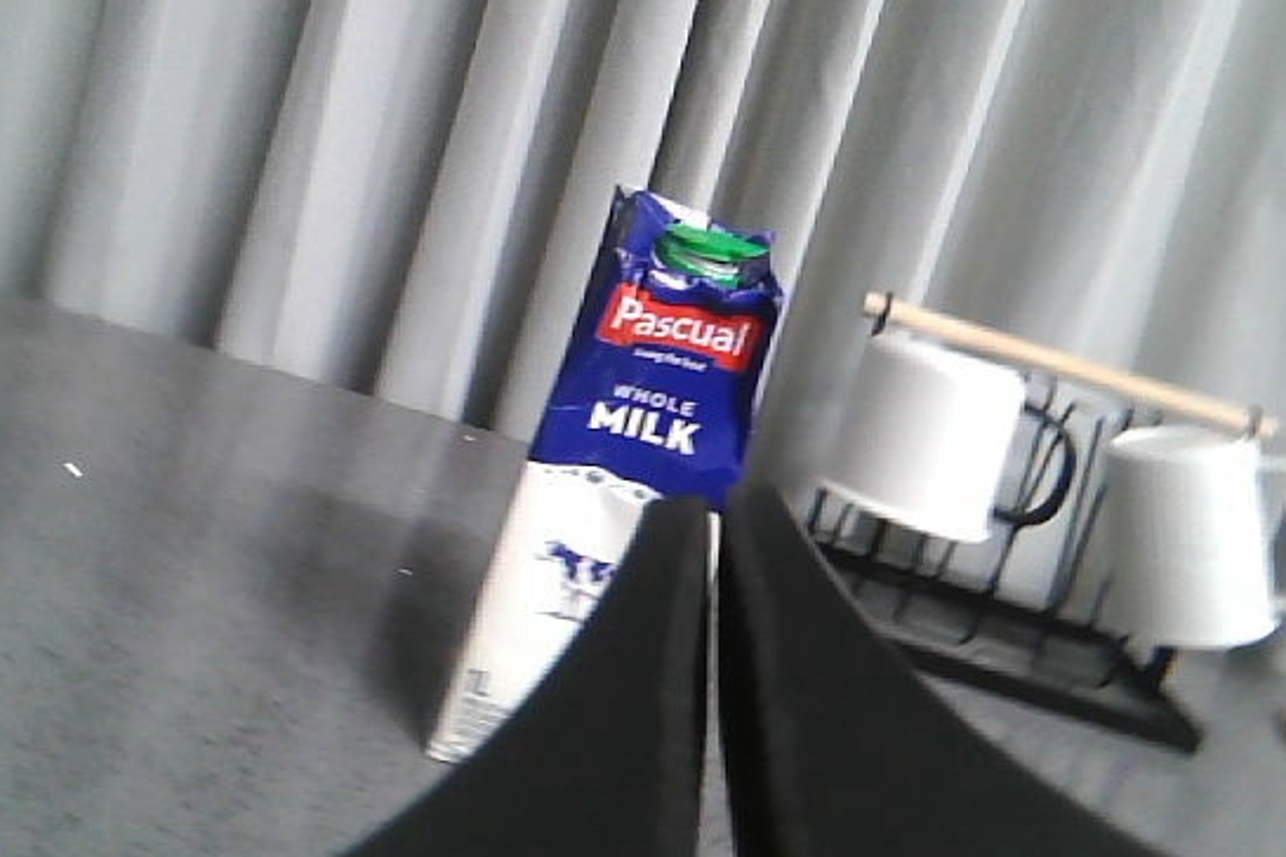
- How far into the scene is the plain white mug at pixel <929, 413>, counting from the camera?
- 58.1 cm
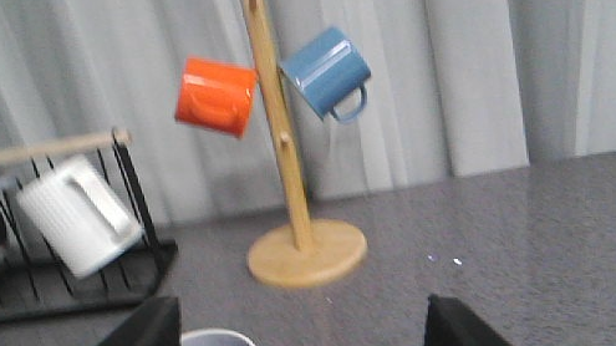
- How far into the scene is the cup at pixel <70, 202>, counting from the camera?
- 59.6 cm
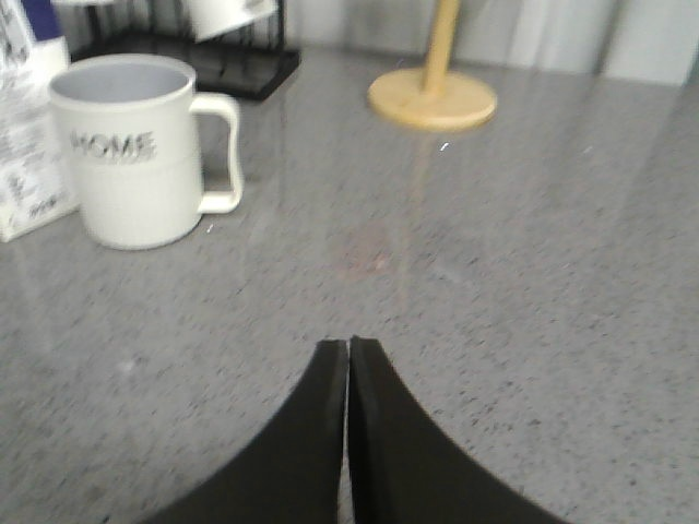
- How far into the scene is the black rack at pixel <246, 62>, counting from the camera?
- 60.4 cm
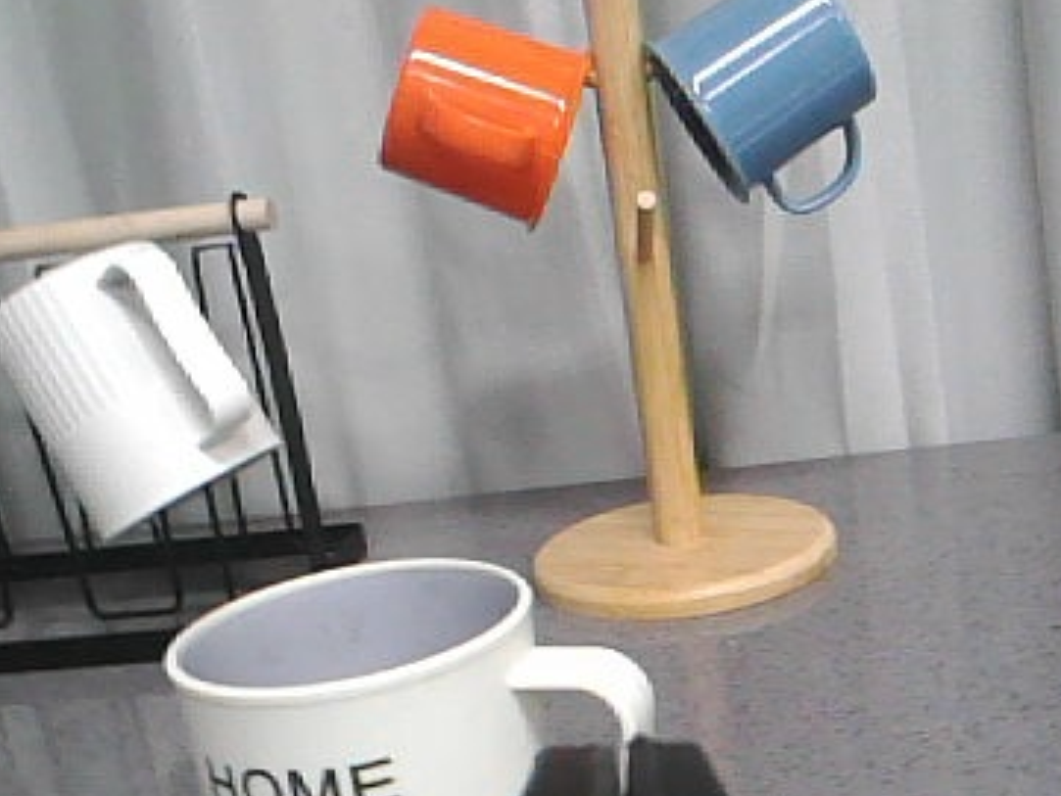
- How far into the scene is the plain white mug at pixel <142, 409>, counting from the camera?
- 57.3 cm
